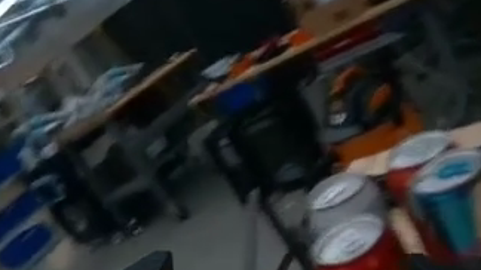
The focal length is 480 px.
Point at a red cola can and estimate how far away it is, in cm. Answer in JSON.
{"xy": [428, 144], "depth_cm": 38.9}
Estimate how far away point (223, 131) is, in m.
3.28
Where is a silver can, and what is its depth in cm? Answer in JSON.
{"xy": [345, 196], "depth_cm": 40.0}
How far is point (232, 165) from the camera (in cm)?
331.4
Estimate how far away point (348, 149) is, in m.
2.18
